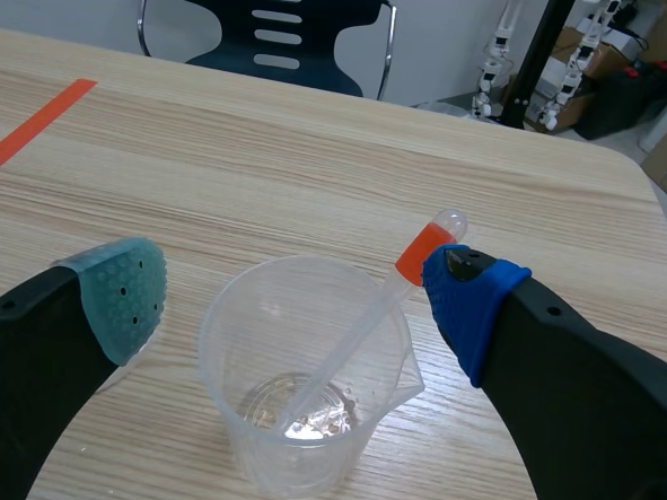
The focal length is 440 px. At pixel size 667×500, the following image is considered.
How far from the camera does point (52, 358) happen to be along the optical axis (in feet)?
0.286

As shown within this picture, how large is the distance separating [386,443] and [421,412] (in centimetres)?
2.7

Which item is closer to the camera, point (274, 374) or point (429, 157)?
point (274, 374)

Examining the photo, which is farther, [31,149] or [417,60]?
[417,60]

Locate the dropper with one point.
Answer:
(363, 331)

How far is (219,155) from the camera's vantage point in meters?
0.363

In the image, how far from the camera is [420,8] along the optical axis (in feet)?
4.503

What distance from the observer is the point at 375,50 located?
136.8 cm

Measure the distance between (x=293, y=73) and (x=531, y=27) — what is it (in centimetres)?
94.6

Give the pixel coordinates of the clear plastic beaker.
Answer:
(301, 375)

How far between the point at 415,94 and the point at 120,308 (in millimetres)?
1687

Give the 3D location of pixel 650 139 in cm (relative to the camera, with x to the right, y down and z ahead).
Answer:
(125.5, -43.8, 171.4)

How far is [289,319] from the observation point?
8.16 inches

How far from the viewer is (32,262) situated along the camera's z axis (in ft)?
0.910

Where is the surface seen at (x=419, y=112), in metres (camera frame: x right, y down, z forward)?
(0.085, -0.137, 0.438)

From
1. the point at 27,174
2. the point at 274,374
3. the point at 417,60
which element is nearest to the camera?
the point at 274,374

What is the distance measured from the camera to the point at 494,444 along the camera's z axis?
23.3cm

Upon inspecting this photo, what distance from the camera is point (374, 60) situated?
139.4 centimetres

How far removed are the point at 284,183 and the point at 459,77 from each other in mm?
1534
